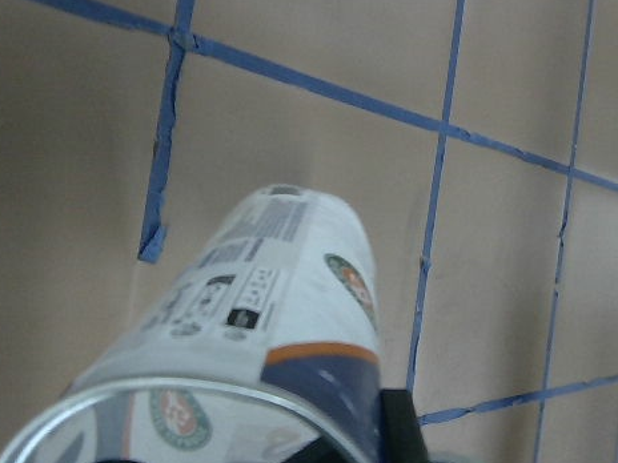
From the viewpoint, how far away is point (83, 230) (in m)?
0.303

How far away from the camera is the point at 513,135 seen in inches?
22.05

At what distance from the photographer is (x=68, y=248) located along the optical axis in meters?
0.299

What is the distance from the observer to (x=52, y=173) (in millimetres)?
289

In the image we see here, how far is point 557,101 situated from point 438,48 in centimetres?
20.3

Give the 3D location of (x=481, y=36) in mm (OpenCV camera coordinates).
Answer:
(145, -164, 507)

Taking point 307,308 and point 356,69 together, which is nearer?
point 307,308

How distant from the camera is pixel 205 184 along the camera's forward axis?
1.133 feet

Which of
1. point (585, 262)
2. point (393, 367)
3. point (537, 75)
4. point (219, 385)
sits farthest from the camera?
point (585, 262)

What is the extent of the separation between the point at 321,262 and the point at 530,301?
1.564ft

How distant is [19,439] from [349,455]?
0.259 ft

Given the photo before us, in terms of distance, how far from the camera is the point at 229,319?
0.153 m

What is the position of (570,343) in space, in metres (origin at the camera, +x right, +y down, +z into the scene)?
(0.295, 0.127, 0.691)

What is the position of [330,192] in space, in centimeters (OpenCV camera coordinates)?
(1.5, -2.6, 41.1)

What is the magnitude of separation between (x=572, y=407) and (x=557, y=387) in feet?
0.172

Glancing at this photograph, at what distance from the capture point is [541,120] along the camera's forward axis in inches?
23.31

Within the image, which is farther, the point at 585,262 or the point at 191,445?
the point at 585,262

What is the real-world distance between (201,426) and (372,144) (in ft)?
0.940

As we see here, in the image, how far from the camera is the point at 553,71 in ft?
1.961

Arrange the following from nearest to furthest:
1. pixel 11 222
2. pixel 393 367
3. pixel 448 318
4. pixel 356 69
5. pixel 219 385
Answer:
pixel 219 385, pixel 11 222, pixel 356 69, pixel 393 367, pixel 448 318

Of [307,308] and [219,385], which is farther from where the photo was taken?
[307,308]

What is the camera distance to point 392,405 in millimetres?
148

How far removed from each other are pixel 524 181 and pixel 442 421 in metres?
0.234
